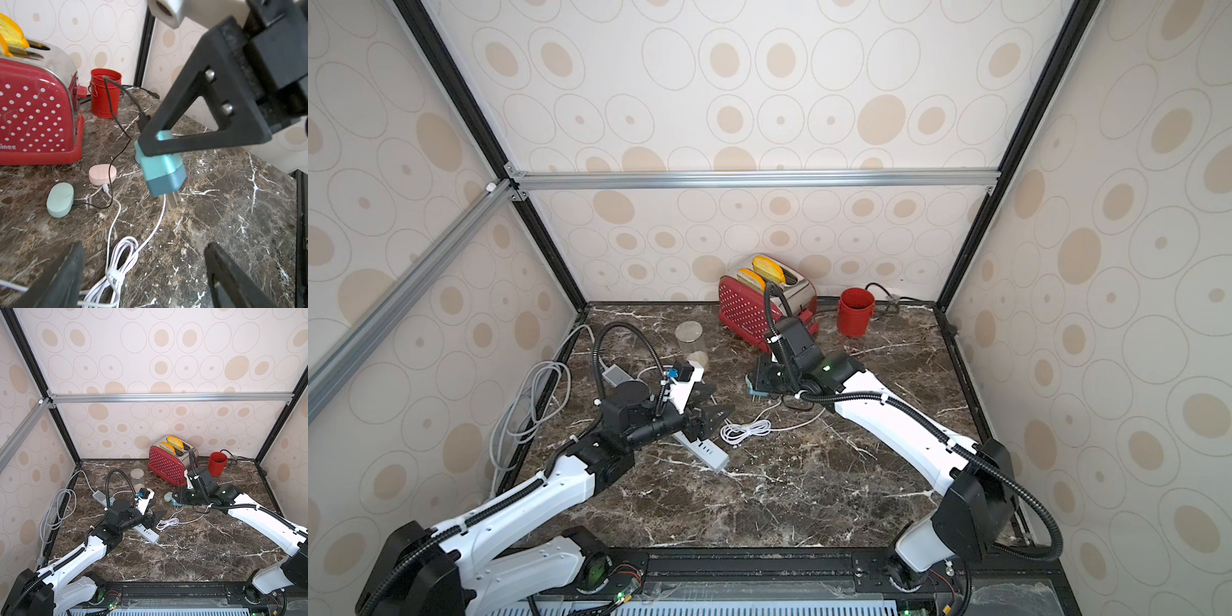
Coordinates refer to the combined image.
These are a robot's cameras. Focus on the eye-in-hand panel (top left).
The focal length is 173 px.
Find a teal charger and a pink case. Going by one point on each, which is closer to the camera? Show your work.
Teal charger: pixel (161, 170), depth ≈ 13.2 cm
Pink case: pixel (102, 174), depth ≈ 36.8 cm
Compare the depths: 13.2 < 36.8
Closer: teal charger
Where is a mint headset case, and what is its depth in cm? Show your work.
Pixel: (60, 199)
Opposite edges: (48, 196), (72, 204)
Size in pixels = √((72 − 48)² + (204 − 196)²) = 25 px
Physical size ≈ 4.4 cm
Distance = focal length × physical size / size in pixels = 173 × 4.4 / 25 = 30.4 cm
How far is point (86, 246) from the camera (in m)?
0.287
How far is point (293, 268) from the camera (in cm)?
34.1
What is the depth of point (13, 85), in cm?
26.8
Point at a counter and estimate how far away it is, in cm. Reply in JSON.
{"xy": [231, 187], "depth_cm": 46.6}
